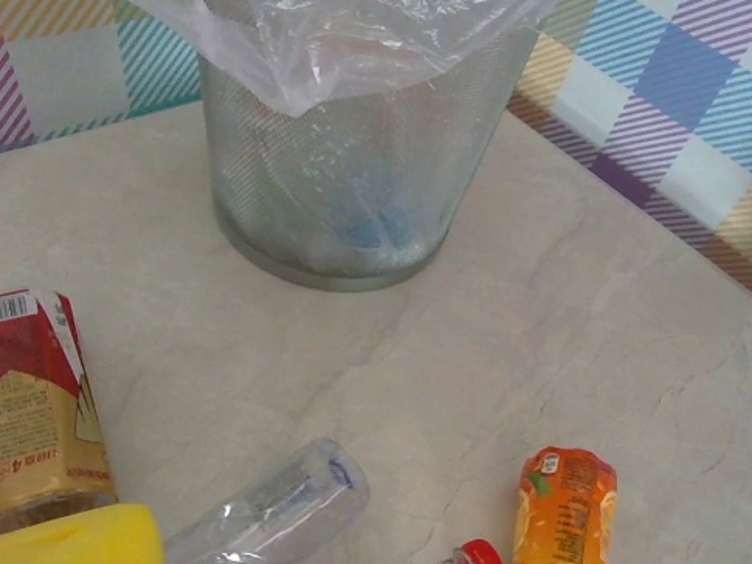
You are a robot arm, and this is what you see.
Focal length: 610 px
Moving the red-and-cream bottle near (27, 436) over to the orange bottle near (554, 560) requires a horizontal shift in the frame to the right.
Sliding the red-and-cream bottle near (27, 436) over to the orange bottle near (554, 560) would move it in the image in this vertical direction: down.
